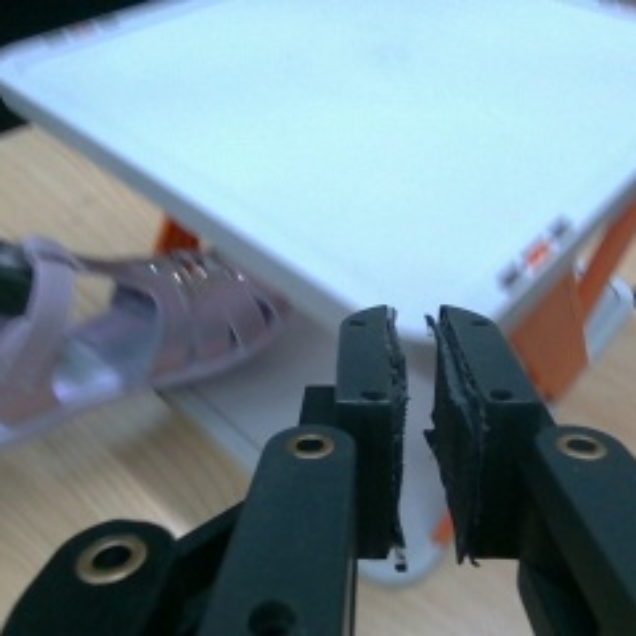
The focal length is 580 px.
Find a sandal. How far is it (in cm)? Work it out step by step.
Position in the image: (192, 316)
Endpoints: (45, 240), (102, 402)
Apparent span = √((102 − 45)² + (402 − 240)²) = 172 px
Real span ≈ 7.6 cm
Depth = focal length × real span ÷ apparent span = 580 × 7.6 ÷ 172 = 25.6 cm
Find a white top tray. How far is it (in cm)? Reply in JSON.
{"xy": [398, 144], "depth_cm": 19.8}
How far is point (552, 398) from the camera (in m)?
0.311
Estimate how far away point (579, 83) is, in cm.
23.2
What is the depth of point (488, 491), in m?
0.075
